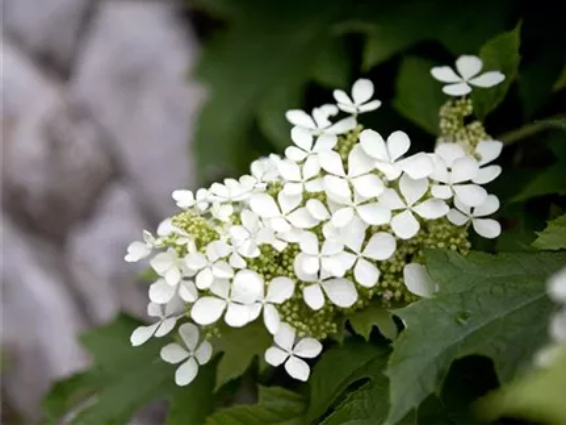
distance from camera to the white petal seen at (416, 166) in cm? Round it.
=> roughly 57 cm
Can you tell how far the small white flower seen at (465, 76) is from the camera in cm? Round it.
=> roughly 63 cm
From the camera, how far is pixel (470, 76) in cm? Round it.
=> roughly 63 cm
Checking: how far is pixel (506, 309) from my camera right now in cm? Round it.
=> roughly 53 cm
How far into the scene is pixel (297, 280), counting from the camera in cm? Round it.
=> roughly 57 cm
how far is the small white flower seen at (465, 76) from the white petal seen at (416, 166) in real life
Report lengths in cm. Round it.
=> roughly 8 cm
